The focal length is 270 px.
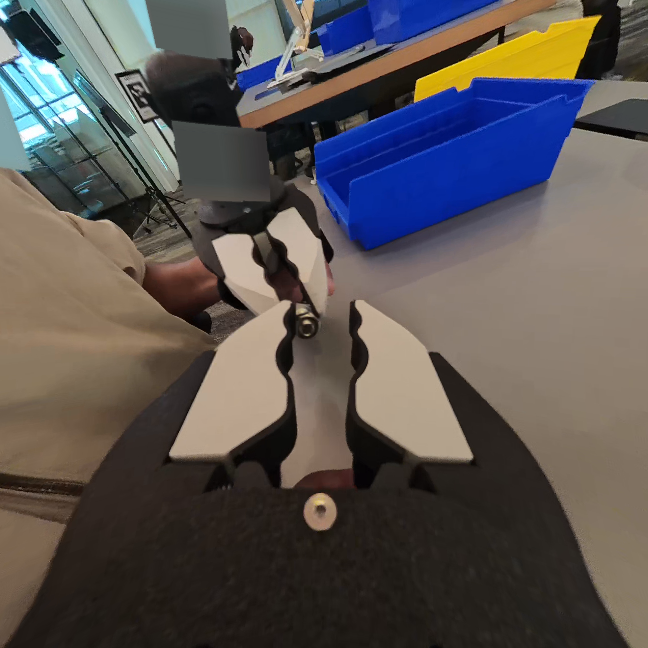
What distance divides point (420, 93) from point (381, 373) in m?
0.709

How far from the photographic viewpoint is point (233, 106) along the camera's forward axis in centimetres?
17.5

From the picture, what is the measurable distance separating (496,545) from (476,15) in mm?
930

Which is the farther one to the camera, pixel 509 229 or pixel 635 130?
pixel 635 130

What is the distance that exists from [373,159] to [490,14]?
44.9cm

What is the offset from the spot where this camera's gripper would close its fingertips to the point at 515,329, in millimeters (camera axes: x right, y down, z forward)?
(168, 14, 94)

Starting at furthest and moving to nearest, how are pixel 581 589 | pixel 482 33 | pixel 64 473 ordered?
pixel 482 33, pixel 64 473, pixel 581 589

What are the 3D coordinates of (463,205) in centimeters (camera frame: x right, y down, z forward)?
(18.6, -15.8, 36.2)

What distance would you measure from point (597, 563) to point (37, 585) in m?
0.292

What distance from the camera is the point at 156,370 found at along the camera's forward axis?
26.4cm

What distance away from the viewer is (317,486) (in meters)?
0.195

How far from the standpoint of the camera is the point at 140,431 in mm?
67

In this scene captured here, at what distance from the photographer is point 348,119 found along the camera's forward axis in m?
2.849

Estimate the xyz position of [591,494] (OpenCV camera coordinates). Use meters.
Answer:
(0.153, 0.097, 0.155)

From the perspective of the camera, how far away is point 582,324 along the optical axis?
0.223 m

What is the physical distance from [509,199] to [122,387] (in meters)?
0.497

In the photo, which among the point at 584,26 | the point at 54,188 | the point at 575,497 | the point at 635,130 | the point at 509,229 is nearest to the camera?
the point at 575,497

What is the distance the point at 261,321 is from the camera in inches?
4.31

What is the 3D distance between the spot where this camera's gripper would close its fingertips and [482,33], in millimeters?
857

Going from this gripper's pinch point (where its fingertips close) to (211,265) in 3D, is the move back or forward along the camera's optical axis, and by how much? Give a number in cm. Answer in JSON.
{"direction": "forward", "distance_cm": 4.0}

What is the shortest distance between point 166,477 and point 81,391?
8.35 inches

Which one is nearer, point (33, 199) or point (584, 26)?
point (33, 199)

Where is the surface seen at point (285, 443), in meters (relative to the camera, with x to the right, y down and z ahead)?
(-0.010, 0.032, 0.073)

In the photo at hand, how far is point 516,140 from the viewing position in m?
0.311

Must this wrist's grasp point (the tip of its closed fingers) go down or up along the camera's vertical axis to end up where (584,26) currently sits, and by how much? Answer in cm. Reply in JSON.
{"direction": "up", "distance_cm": 50.0}

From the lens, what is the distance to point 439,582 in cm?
4.1

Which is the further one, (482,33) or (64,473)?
(482,33)
